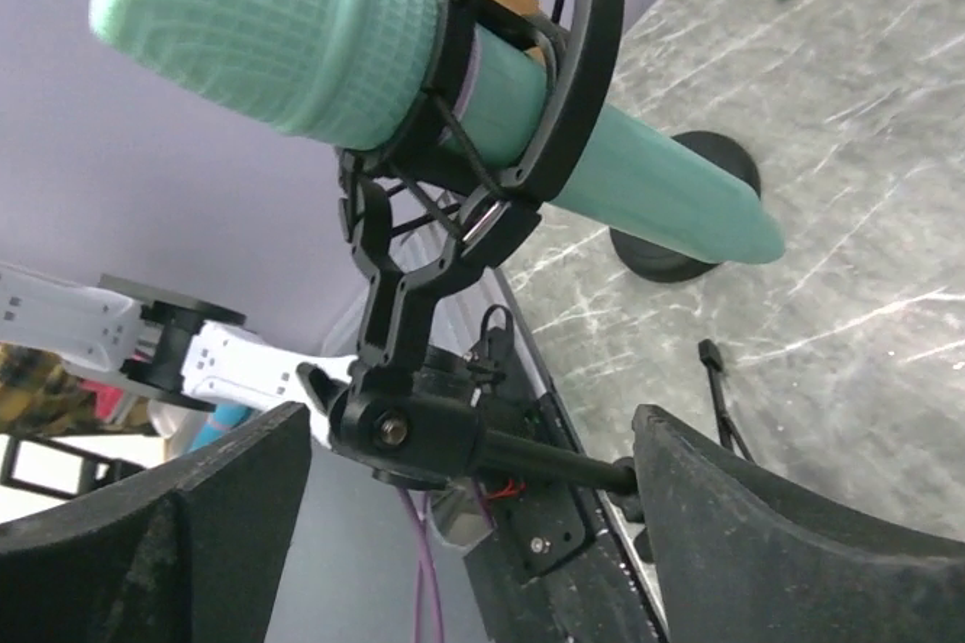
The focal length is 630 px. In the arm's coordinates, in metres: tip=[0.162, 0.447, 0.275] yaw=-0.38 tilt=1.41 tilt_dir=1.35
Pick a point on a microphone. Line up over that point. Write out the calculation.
Microphone: at (309, 61)
Going straight down, the gripper lands at: (846, 544)
Gap right in the image: about 0.024 m, ignoring height (the point only appears left of the landing spot because of the viewpoint)
Gap up in the image: about 0.046 m
Image right, in the arm's axes = (cos(yaw), sin(yaw)) = (cos(-0.38), sin(-0.38)) = (0.929, -0.371)
Image up, in the arm's axes = (-sin(yaw), cos(yaw)) = (0.371, 0.929)
Move = gap right * image right + gap up * image up = 0.024 * (0.929, -0.371) + 0.046 * (0.371, 0.929) = (0.039, 0.034) m
Goal = tip + move = (0.162, 0.447) + (0.039, 0.034) = (0.201, 0.481) m
Length of the move = sqrt(0.039^2 + 0.034^2) = 0.052 m
Lined up to begin with (within 0.02 m)? 0.052 >= 0.02, so no
